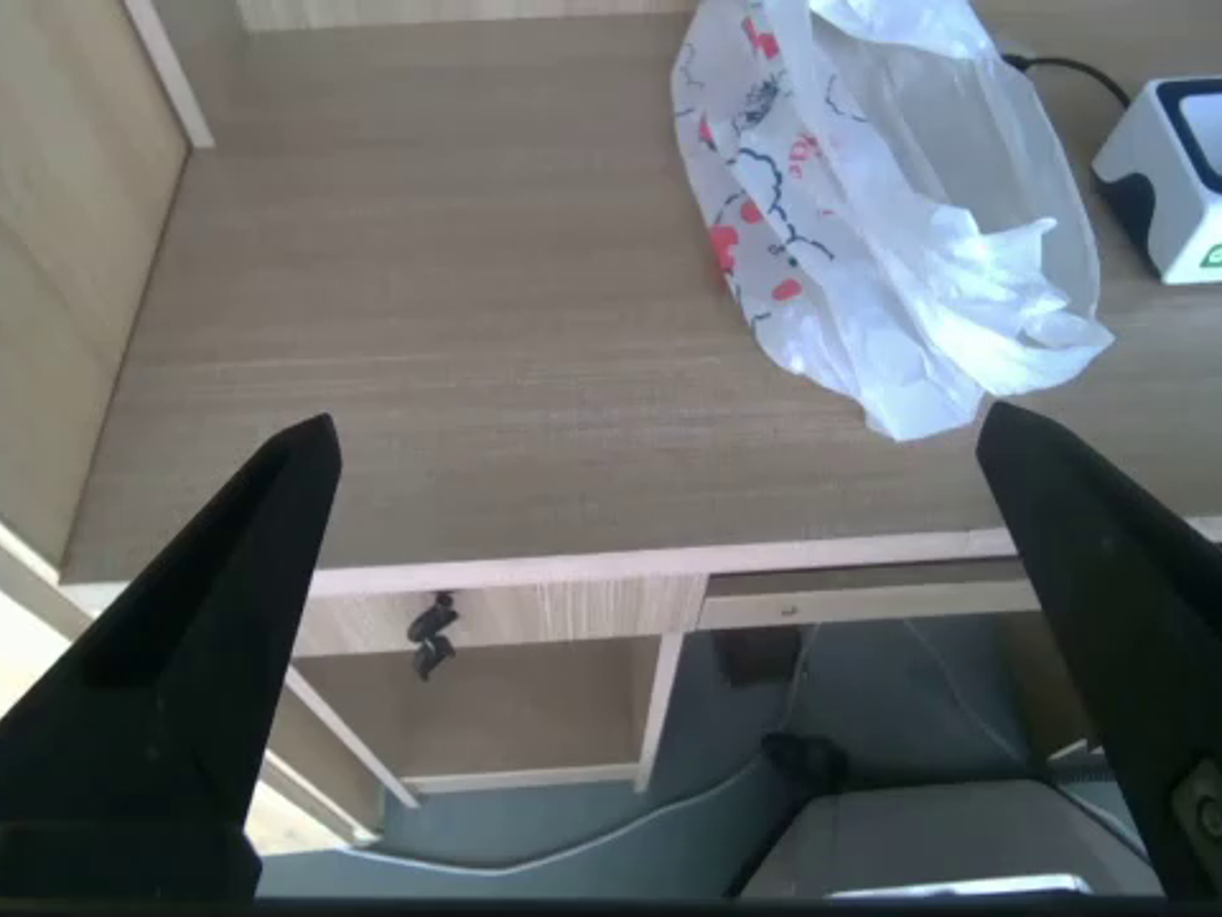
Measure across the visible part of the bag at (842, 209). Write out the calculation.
Real size: about 21.6 cm
Edge pixels: (717, 253), (1054, 137)
Apparent size = sqrt((1054 - 717)^2 + (253 - 137)^2) = 356 px
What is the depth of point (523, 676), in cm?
96.8
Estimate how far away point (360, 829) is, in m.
0.903
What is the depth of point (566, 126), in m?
0.575
